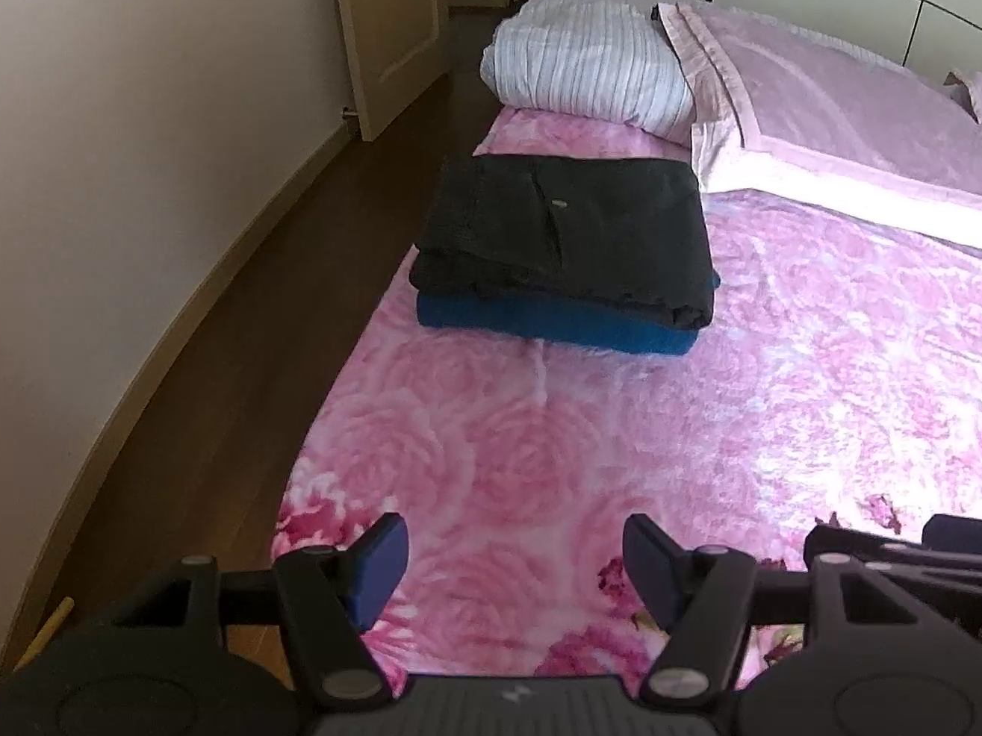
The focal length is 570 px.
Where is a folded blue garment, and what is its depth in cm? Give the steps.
Pixel: (558, 319)
Edge pixels: (416, 301), (696, 339)
Span in pixels = √((696 − 416)² + (339 − 301)²) = 283 px
True span ≈ 28.8 cm
Depth = focal length × true span / span in pixels = 570 × 28.8 / 283 = 58.0 cm
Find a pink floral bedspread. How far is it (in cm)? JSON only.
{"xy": [788, 399], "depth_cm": 56.5}
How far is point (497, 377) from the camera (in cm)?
55.5
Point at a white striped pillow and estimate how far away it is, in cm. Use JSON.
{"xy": [586, 71], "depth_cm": 79.1}
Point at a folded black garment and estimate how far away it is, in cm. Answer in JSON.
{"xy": [564, 235], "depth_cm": 50.1}
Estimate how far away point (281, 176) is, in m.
1.445
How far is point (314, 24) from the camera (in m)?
1.332
